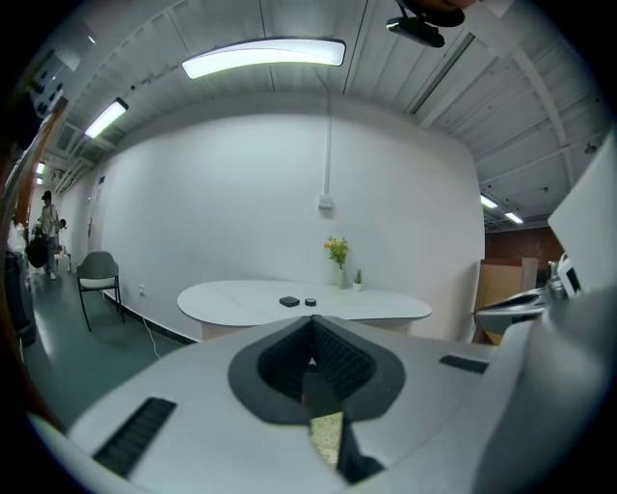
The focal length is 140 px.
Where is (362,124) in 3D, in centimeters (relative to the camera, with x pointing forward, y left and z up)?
(101.5, -46.0, 106.8)

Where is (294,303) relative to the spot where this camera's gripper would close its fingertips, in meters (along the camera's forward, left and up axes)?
(0.453, 0.069, -0.176)

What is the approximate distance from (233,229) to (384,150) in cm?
135.7

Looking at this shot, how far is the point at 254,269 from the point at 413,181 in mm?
1440

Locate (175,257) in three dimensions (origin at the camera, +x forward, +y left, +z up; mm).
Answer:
(946, 1097, -87)

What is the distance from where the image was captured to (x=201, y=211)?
962mm

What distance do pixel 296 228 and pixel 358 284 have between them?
54.5 cm

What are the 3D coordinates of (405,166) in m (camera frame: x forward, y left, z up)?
(1.016, -0.816, 0.684)

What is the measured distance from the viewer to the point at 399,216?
39.42 inches

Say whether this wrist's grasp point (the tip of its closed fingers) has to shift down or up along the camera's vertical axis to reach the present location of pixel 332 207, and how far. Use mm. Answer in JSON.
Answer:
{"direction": "up", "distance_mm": 324}

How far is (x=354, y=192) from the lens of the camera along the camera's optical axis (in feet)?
3.268

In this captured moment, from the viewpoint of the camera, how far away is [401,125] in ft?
3.381

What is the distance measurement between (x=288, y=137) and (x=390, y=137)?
35.43 inches

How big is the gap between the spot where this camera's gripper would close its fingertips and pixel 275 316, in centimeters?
40.4

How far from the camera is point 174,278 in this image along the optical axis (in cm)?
94.2

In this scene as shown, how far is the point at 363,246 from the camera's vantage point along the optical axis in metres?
0.988

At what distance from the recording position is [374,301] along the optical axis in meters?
0.680

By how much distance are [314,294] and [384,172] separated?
105.0cm

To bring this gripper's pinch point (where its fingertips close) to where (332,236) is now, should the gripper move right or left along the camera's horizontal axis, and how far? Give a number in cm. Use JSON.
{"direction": "right", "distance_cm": 14.6}

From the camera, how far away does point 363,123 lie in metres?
1.017

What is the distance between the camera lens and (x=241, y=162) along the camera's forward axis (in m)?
0.980

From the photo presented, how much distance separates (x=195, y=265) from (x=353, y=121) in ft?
5.845
